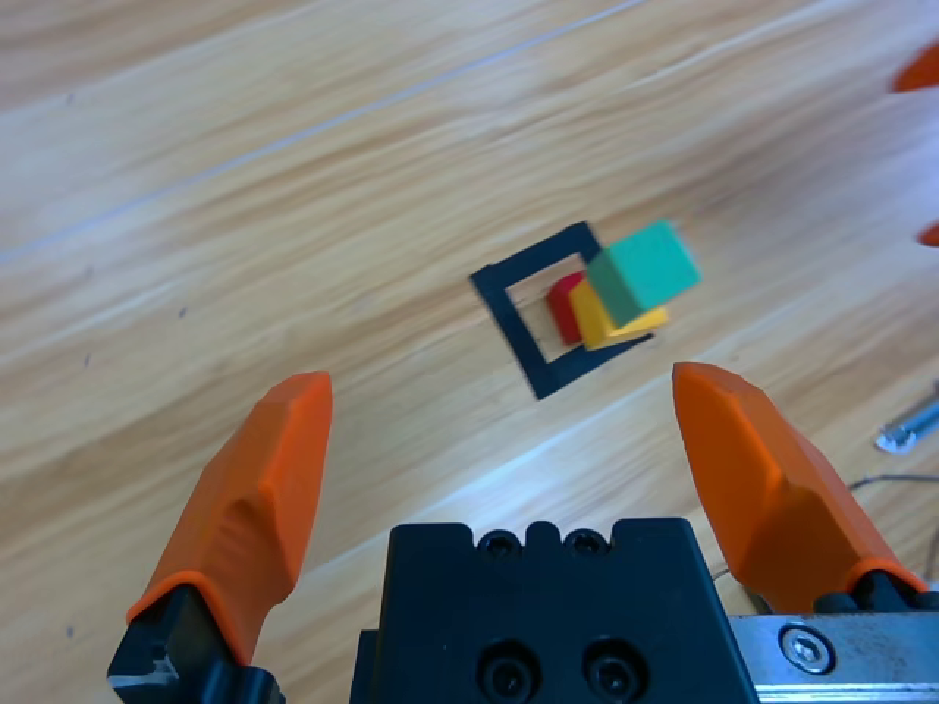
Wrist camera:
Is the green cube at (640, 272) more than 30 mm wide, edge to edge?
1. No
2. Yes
2
